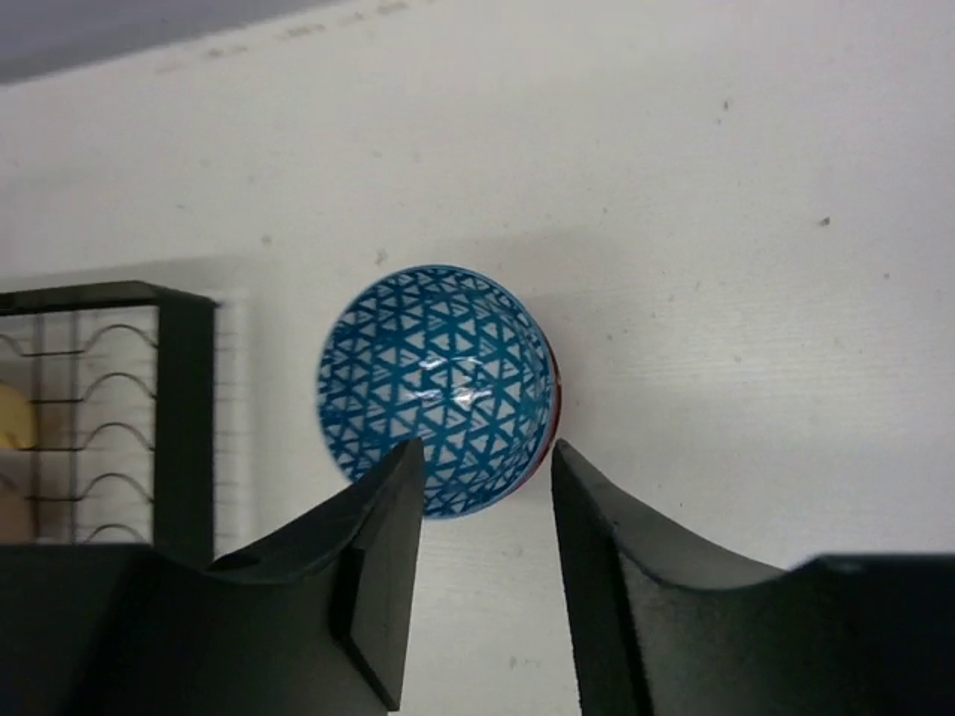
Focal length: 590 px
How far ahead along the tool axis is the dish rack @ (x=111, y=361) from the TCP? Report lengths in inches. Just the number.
7.5

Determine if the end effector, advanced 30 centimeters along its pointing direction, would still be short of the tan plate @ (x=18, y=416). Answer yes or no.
No

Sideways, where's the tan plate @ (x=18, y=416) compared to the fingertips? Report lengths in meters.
0.330 to the left

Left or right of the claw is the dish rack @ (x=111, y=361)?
left

